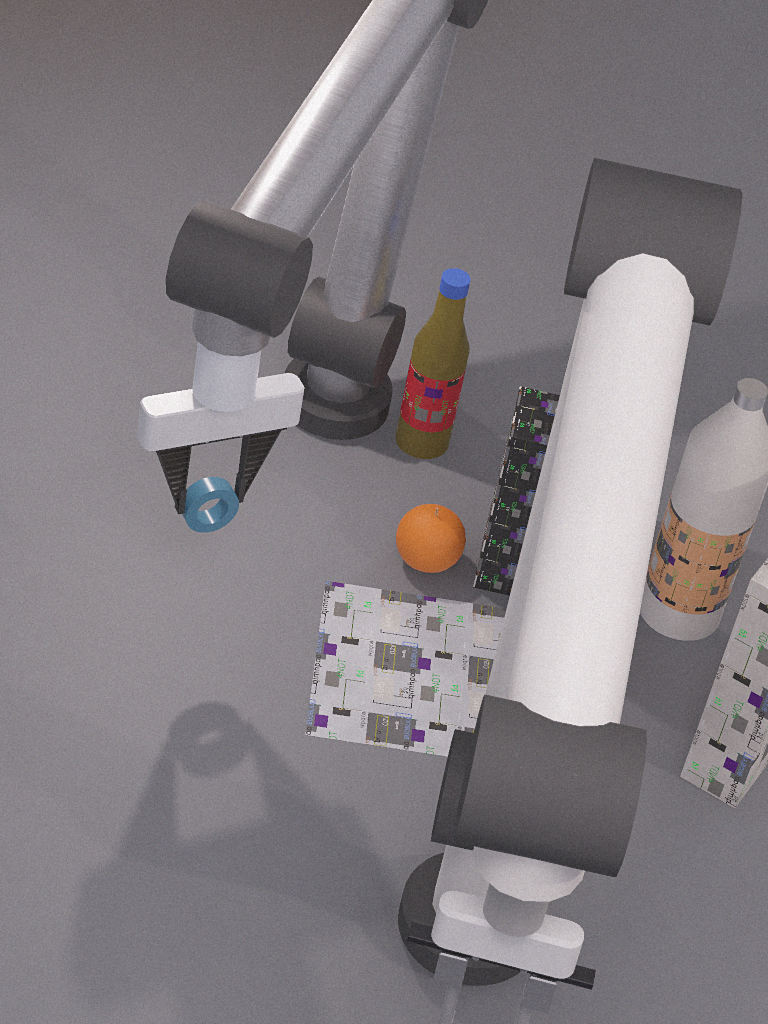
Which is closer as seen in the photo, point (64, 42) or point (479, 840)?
point (479, 840)

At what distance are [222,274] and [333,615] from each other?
497mm

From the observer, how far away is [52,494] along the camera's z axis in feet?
8.293

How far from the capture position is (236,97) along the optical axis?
3.080 meters

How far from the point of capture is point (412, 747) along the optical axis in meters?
2.351

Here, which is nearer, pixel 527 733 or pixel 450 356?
pixel 527 733

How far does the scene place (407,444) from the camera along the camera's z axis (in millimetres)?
2641

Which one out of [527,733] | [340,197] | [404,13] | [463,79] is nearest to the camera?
[527,733]

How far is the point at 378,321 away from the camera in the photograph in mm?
2571

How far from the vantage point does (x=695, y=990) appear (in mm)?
2194

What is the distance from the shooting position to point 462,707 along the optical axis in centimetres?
239.7

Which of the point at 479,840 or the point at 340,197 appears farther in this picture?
the point at 340,197

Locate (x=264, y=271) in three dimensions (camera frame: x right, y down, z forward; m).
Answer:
(-0.102, -0.206, 2.075)

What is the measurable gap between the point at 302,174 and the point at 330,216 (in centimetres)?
77.4

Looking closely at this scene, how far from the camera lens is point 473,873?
6.877 feet

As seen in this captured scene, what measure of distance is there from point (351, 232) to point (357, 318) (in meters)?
0.096

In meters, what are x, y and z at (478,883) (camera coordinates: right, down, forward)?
(0.082, 0.322, 2.102)

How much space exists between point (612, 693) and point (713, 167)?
1.657 meters

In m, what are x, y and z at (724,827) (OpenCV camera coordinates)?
(0.328, 0.304, 2.336)

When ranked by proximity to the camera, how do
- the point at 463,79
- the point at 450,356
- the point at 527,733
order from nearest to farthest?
the point at 527,733
the point at 450,356
the point at 463,79

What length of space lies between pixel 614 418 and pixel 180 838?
2.530 ft

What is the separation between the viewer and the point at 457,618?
248.3 centimetres

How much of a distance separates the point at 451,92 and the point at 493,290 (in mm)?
402
